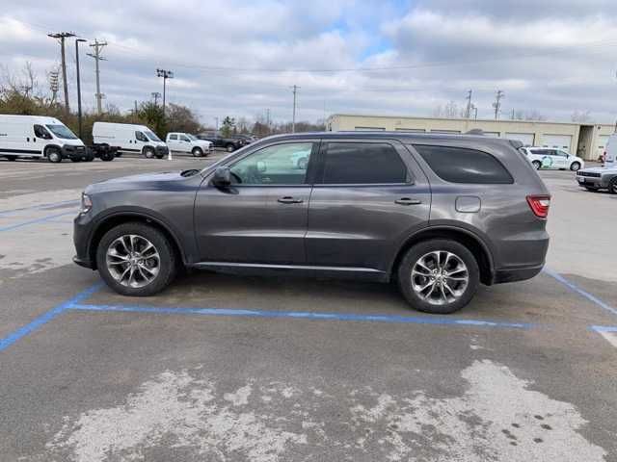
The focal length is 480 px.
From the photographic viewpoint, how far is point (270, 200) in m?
4.71

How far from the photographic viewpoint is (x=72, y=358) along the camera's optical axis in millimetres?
3709

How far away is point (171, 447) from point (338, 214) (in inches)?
103

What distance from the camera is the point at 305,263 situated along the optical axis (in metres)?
4.80

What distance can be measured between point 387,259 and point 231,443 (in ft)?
8.12

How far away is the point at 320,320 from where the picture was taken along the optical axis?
462 centimetres

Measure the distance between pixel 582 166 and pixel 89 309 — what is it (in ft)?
136

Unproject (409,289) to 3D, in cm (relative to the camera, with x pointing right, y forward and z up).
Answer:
(100, 478, -58)

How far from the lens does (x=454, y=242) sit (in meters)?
4.66

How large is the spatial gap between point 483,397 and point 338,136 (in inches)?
109

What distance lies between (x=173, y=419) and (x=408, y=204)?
2.79m

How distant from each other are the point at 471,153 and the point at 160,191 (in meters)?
3.14

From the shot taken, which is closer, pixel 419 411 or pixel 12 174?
pixel 419 411

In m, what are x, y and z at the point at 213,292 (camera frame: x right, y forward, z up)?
(-1.05, 5.33, -0.68)

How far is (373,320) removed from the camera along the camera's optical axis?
465 cm

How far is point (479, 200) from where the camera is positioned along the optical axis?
180 inches

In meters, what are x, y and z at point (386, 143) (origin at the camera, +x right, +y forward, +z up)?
(0.78, 4.81, 0.87)

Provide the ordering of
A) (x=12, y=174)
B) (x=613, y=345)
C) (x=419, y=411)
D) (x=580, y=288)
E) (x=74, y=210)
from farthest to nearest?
(x=12, y=174)
(x=74, y=210)
(x=580, y=288)
(x=613, y=345)
(x=419, y=411)

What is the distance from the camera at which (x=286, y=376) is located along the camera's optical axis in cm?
352

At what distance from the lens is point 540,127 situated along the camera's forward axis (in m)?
55.1

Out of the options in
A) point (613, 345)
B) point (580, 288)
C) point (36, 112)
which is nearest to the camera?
point (613, 345)

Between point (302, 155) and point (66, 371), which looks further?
point (302, 155)

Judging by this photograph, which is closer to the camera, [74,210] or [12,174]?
[74,210]
